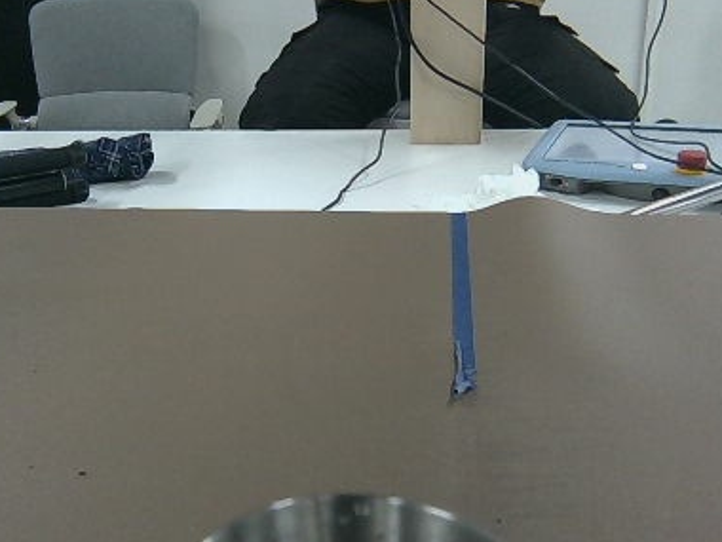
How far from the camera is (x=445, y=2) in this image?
44.76 inches

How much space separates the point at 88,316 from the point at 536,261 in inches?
10.17

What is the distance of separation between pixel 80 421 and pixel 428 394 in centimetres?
15.0

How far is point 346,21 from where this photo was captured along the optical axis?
150.7cm

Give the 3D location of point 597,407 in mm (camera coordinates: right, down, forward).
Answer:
(98, 57, 378)

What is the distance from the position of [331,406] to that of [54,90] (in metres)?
2.070

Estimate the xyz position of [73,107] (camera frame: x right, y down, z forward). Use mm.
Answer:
(-731, -416, 2193)

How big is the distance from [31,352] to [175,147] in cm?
83.1

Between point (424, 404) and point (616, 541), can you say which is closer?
point (616, 541)

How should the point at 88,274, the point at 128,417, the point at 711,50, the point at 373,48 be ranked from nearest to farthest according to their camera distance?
the point at 128,417 → the point at 88,274 → the point at 373,48 → the point at 711,50

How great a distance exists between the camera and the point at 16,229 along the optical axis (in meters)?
0.603

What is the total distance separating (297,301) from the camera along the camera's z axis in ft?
1.581

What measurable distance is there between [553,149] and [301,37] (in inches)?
24.57

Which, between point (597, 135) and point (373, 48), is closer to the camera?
point (597, 135)

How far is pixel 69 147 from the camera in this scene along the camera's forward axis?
997mm

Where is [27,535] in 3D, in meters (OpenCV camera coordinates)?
(-0.116, 0.092, 0.298)

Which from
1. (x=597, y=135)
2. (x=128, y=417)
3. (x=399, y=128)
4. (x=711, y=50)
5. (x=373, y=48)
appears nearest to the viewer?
(x=128, y=417)

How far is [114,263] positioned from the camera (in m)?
0.537

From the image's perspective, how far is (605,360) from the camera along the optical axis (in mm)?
415

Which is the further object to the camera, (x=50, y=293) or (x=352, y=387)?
(x=50, y=293)

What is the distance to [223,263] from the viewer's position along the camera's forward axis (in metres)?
0.535

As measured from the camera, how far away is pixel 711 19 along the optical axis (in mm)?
2360

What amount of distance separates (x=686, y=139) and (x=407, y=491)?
0.863m
